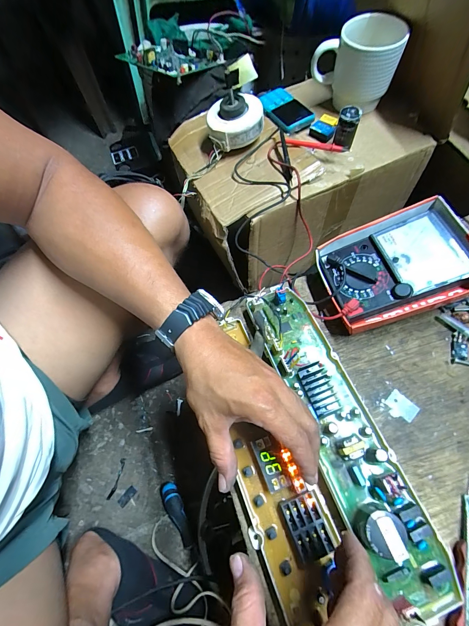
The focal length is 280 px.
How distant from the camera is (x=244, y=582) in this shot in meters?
0.197

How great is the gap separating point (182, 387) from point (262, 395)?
0.480 metres

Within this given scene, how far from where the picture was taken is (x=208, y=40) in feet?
2.011

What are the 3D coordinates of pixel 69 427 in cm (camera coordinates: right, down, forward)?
(-25.0, 17.2, 42.0)

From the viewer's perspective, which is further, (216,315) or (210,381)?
(216,315)

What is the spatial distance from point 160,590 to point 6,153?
63.3 centimetres

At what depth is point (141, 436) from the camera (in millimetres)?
626

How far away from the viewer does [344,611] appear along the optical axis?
0.165 metres

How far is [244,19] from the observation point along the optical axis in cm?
54.0

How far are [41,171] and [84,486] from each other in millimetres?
605

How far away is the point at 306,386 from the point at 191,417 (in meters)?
0.390

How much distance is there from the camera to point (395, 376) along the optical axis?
1.136 ft

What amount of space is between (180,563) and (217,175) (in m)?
0.690

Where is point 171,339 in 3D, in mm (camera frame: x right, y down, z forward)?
(-59, 25, 261)

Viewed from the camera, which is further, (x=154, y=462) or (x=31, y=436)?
(x=154, y=462)

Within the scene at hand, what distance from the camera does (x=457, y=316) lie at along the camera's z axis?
372 millimetres

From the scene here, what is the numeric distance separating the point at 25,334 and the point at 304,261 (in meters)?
0.484

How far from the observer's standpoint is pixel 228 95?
1.371 ft

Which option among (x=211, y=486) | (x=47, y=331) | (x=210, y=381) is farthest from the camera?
(x=211, y=486)

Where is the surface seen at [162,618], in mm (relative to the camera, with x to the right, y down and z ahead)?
(-114, 484, 444)

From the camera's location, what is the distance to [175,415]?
0.638 m

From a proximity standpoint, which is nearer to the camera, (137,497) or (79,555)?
(79,555)

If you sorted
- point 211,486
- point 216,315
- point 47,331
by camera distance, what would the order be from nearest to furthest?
point 216,315 < point 47,331 < point 211,486
